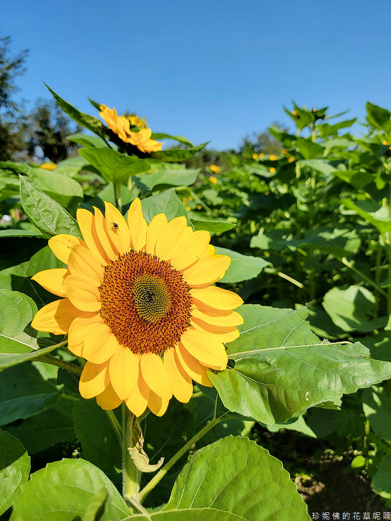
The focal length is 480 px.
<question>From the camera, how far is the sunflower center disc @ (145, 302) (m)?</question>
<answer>Estimated at 0.395 meters.</answer>
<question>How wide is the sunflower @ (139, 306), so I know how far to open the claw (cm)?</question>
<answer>Around 17.7 centimeters across.</answer>
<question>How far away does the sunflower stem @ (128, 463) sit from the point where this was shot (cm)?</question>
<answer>Maybe 43.1 centimeters.</answer>
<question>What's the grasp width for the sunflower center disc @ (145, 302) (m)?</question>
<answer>About 0.075 meters across.</answer>
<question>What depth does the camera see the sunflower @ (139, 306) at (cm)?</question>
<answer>Around 39.0 centimeters.</answer>
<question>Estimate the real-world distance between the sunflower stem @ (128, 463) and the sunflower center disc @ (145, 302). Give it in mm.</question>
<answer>approx 153 millimeters</answer>
